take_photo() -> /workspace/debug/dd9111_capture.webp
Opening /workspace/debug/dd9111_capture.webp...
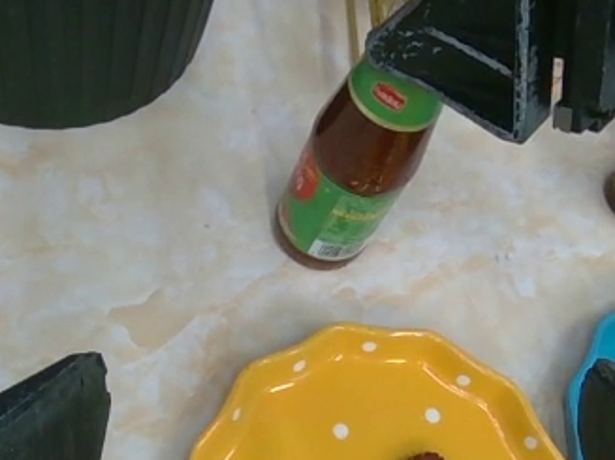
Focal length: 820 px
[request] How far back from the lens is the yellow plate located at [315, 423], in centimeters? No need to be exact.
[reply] 40 centimeters
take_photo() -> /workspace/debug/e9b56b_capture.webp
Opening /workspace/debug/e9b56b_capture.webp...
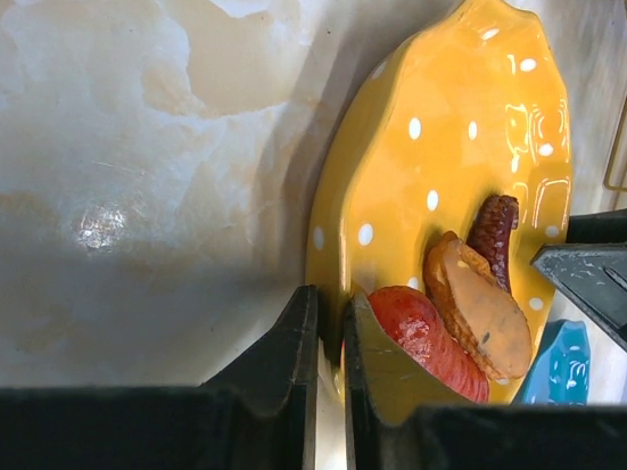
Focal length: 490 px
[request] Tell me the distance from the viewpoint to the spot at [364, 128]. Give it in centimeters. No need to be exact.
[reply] 15 centimeters
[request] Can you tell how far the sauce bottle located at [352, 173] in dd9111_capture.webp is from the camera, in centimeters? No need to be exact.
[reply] 37 centimeters
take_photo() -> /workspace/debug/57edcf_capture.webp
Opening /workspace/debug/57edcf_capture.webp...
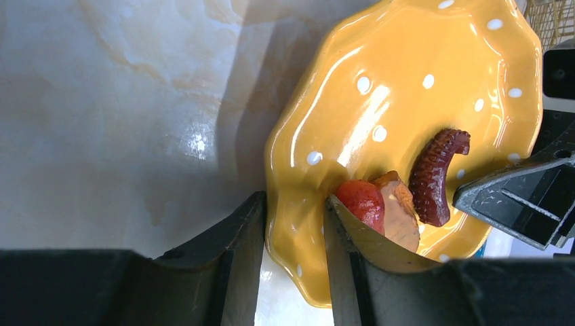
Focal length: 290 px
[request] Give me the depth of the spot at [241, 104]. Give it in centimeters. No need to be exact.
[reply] 14 centimeters
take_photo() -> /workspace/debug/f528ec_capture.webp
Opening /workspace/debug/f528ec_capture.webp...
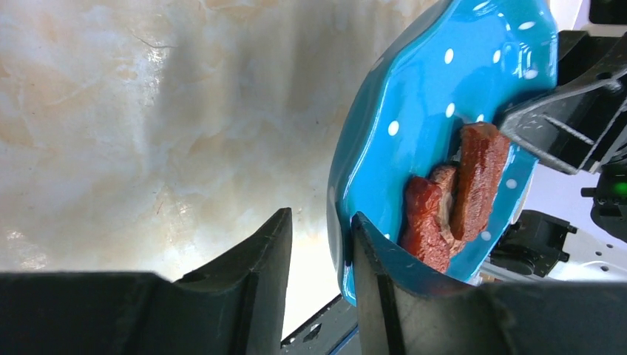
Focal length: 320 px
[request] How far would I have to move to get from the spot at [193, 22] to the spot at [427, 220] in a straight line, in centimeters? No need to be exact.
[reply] 15 centimeters
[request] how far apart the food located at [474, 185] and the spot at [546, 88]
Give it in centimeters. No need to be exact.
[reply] 9 centimeters
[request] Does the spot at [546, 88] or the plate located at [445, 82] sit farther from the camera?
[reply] the spot at [546, 88]
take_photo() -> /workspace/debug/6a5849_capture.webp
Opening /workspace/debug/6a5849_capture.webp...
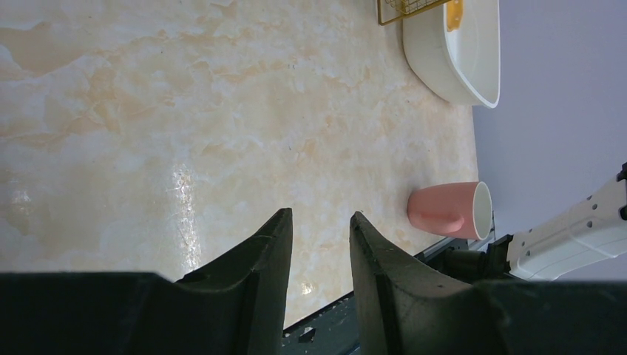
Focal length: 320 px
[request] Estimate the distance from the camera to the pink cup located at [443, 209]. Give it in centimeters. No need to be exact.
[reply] 44 centimeters
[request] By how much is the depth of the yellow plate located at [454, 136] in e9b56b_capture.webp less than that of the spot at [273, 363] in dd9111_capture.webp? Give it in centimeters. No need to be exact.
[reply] 20 centimeters
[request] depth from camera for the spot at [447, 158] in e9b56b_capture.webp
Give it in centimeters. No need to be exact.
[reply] 20 centimeters
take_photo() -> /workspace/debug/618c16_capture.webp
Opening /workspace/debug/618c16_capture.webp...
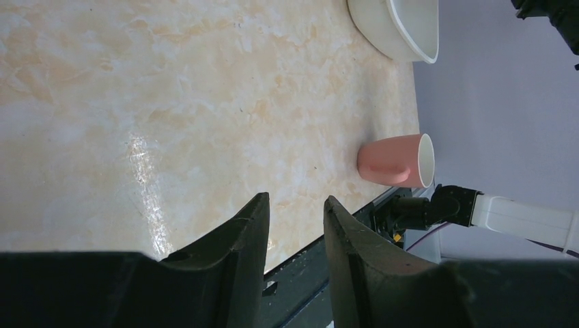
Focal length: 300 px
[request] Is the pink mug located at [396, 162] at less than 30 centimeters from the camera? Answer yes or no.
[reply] no
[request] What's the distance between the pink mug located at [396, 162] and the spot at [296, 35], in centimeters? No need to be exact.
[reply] 22 centimeters
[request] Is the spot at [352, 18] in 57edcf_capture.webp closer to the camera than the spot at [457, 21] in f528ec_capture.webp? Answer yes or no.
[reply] yes
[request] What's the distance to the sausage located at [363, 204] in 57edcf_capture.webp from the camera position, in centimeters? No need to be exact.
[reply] 15 centimeters
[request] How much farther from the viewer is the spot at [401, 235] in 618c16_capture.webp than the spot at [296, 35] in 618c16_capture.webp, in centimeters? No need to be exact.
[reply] 24 centimeters
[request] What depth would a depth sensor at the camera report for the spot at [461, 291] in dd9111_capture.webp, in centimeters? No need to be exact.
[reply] 46 centimeters
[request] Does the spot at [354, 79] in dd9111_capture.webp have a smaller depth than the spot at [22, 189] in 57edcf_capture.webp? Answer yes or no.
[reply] no
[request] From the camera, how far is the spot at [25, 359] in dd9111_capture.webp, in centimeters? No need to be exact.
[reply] 39 centimeters
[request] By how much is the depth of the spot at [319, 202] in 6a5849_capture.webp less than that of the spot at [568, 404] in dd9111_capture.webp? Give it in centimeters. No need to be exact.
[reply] 8 centimeters
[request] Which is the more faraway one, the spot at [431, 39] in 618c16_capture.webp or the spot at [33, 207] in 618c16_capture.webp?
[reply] the spot at [431, 39] in 618c16_capture.webp
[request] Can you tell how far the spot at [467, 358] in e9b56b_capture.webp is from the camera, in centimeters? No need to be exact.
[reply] 16 centimeters
